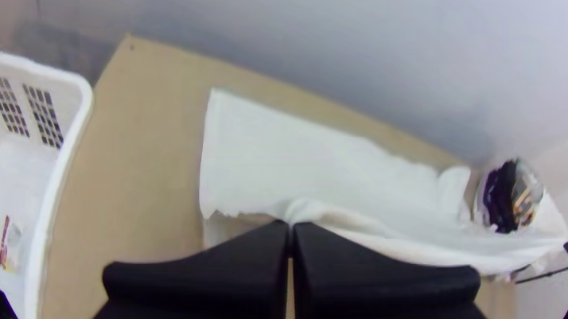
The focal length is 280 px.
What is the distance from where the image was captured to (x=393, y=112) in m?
0.73

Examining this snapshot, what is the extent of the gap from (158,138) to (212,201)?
118mm

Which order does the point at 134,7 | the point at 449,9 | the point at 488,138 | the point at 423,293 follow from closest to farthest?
the point at 423,293
the point at 449,9
the point at 134,7
the point at 488,138

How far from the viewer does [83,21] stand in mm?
478

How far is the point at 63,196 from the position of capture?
10.40 inches

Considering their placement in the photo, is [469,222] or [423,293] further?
[469,222]

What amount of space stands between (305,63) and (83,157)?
1.624 ft

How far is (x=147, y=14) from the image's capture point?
0.49 metres

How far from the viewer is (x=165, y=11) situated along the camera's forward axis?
19.16 inches

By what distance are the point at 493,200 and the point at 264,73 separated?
2.255 feet

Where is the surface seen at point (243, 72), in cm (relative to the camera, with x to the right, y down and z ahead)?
(-7.3, -15.7, 47.7)

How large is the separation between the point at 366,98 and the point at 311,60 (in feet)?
0.63

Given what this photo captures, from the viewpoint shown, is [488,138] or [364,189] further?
[488,138]

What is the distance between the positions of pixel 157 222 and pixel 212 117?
0.590 ft

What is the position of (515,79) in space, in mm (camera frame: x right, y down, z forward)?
(645, -218, 537)

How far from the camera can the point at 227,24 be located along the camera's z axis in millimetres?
522

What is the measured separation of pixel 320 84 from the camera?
663 millimetres

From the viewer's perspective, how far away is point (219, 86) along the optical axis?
0.44 metres

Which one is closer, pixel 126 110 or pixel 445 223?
pixel 126 110

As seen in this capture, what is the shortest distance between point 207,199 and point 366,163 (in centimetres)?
30.6

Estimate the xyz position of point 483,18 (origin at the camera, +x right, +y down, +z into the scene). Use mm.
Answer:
(430, -303, 418)

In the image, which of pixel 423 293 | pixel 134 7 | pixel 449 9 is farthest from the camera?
pixel 134 7

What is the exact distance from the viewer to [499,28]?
1.389 ft
